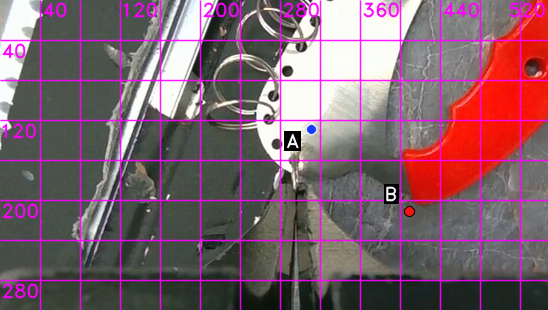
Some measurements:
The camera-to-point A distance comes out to sixteen centimetres.
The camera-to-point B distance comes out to fifteen centimetres.
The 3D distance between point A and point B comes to five centimetres.
